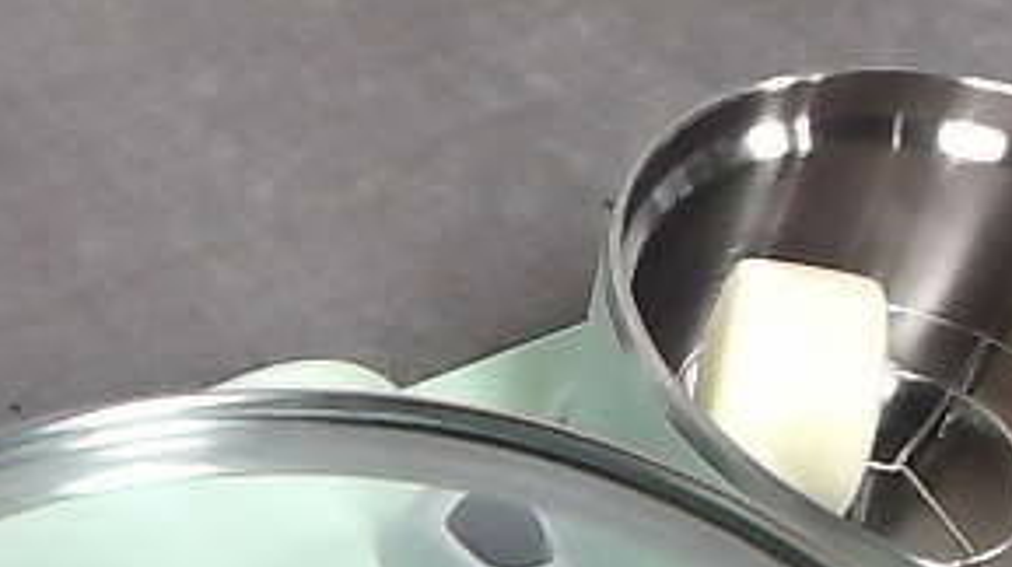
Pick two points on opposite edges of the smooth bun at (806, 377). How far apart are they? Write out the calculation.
True span ≈ 4.0 cm
Opposite edges: (704, 339), (881, 406)
Span in the image = √((881 − 704)² + (406 − 339)²) = 189 px
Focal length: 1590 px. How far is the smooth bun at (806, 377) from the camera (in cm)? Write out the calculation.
Distance from the camera = focal length × true span / span in the image = 1590 × 4.0 / 189 = 33.7 cm
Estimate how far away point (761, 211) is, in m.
0.39
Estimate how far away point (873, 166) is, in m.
0.39
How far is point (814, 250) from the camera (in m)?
0.40
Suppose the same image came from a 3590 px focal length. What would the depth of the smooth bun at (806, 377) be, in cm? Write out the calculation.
Distance from the camera = focal length × true span / span in the image = 3590 × 4.0 / 189 = 76.0 cm
